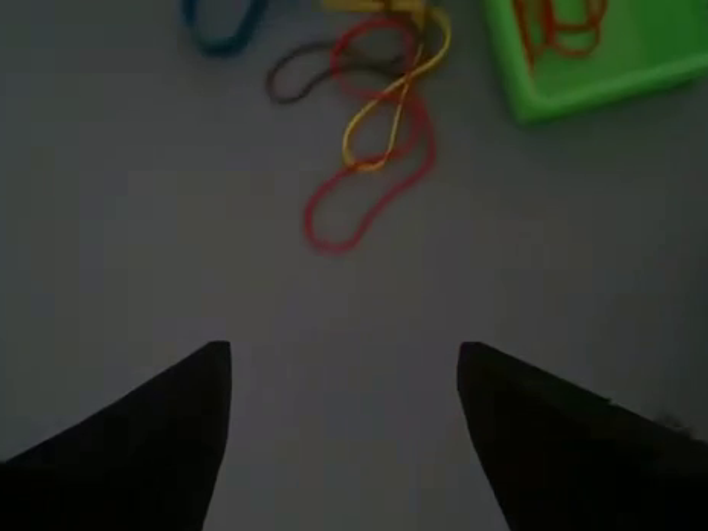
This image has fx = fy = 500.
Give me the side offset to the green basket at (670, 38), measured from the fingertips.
16.4 cm to the right
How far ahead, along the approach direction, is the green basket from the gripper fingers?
approx. 16.4 cm
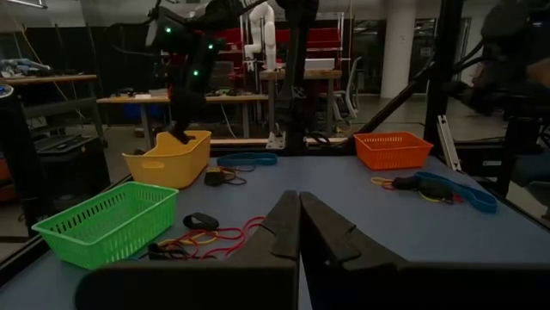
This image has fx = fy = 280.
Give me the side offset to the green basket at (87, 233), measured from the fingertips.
29.2 cm to the left
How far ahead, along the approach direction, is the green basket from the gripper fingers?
approx. 24.8 cm
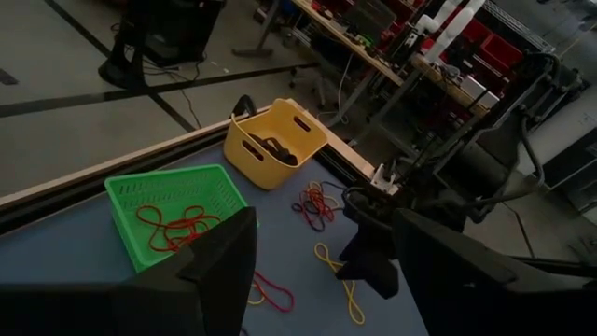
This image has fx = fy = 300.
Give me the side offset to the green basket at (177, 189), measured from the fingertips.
17.6 cm to the left
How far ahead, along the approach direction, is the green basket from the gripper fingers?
approx. 27.4 cm
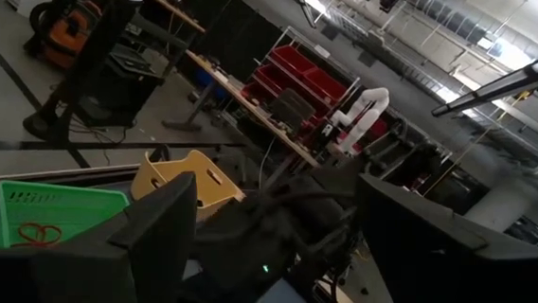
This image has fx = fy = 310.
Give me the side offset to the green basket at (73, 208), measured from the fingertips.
24.2 cm to the left
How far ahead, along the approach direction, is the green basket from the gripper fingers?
approx. 24.2 cm
